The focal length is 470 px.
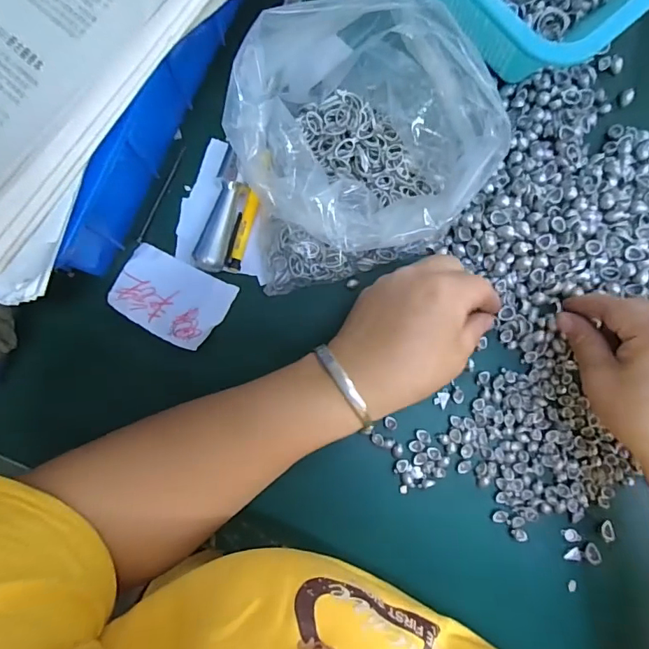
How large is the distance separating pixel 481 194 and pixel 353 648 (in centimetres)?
28.9

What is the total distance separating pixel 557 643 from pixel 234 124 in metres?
0.398

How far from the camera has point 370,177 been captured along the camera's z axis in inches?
12.25

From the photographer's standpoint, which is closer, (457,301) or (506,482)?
(457,301)

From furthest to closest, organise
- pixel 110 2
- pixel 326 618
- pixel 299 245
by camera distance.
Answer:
pixel 299 245, pixel 110 2, pixel 326 618

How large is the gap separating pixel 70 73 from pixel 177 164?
108 mm

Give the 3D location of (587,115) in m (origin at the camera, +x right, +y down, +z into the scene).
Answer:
(0.197, -0.156, 0.350)

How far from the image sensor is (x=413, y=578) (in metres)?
0.333

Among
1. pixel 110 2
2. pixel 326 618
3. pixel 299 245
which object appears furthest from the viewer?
pixel 299 245

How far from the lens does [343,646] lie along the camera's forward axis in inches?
7.65

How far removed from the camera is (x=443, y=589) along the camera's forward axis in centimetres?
33.4

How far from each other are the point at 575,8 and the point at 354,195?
235 mm

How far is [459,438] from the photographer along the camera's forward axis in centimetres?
32.5

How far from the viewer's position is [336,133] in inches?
12.22

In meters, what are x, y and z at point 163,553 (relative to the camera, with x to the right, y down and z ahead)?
(-0.089, 0.126, 0.258)

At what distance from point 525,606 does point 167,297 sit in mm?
331

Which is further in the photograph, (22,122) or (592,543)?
(592,543)

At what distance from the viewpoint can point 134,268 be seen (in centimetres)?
32.3

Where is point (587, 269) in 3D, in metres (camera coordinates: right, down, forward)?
(0.185, -0.039, 0.330)

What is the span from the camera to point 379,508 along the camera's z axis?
32.6 cm

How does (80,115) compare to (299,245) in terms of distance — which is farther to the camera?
(299,245)

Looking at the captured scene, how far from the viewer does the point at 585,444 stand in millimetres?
328

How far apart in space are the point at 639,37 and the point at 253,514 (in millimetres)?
457
